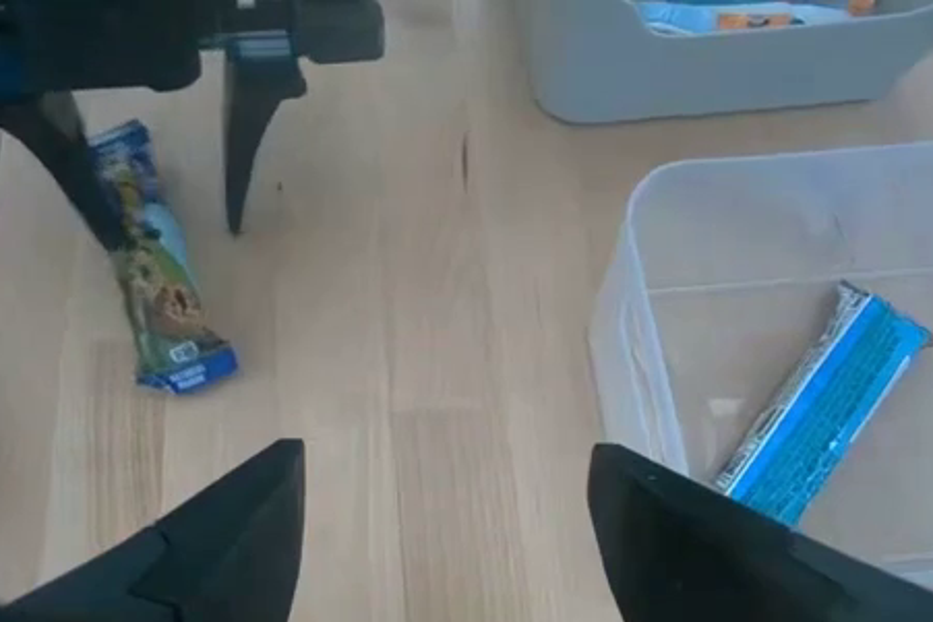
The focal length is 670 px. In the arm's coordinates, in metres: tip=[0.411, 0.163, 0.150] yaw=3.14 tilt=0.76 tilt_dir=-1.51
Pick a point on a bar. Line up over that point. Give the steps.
Bar: at (154, 280)
Going straight down, the gripper lands at: (433, 579)
Error right in the image ≈ -0.115 m
Error up in the image ≈ 0.121 m
Image right, in the arm's axes = (cos(yaw), sin(yaw)) = (cos(3.14), sin(3.14)) = (-1.000, 0.002)
Image up, in the arm's axes = (-sin(yaw), cos(yaw)) = (-0.002, -1.000)
Move = error right × image right + error up × image up = -0.115 × (-1.000, 0.002) + 0.121 × (-0.002, -1.000) = (0.115, -0.121) m
Target = tip + move = (0.411, 0.163) + (0.115, -0.121) = (0.526, 0.042) m
Distance to move = √(0.115² + (-0.121)²) = 0.167 m
Lined up before moving (within 0.02 m)? 0.167 ≥ 0.02, so no
